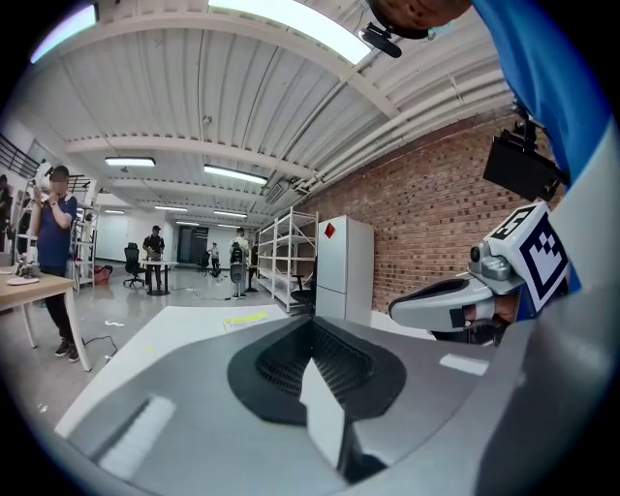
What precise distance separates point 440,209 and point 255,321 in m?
1.863

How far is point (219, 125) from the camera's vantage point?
5.338 ft

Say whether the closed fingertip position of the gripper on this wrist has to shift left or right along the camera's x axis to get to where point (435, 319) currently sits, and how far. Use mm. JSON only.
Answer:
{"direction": "right", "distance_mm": 107}

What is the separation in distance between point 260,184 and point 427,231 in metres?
3.790

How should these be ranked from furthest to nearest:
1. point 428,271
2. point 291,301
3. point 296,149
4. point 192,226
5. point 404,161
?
1. point 192,226
2. point 291,301
3. point 296,149
4. point 404,161
5. point 428,271

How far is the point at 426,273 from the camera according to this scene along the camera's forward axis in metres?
1.308

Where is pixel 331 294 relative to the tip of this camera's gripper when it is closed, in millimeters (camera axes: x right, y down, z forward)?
(266, 517, 1545)

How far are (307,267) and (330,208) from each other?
56.33 inches

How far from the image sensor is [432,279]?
124.1 centimetres

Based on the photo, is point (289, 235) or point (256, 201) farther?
point (256, 201)

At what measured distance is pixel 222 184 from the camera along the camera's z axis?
3530 millimetres

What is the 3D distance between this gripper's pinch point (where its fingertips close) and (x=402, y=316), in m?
0.092

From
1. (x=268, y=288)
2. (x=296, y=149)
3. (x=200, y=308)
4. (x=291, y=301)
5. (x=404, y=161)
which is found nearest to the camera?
(x=200, y=308)

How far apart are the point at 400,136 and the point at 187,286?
583.2 cm

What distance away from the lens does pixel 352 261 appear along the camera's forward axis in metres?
1.578

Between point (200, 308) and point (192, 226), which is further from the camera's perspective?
point (192, 226)

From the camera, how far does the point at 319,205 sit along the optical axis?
10.421 feet

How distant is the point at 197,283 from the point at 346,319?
477.1 cm

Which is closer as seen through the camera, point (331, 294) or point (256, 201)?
point (331, 294)

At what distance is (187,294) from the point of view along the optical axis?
285.6 cm

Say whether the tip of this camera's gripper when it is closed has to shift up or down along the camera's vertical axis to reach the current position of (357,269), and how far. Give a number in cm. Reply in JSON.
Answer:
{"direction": "down", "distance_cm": 22.6}

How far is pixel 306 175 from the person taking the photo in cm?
284.2

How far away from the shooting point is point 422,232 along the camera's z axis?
4.504 feet

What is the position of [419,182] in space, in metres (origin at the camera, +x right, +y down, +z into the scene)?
(1.300, -0.736, 1.381)

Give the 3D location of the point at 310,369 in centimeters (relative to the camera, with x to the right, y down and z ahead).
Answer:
(0.5, 32.4, 31.3)

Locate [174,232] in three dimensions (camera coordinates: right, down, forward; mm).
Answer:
(-5254, -498, 4550)

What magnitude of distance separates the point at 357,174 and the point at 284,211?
10.424 feet
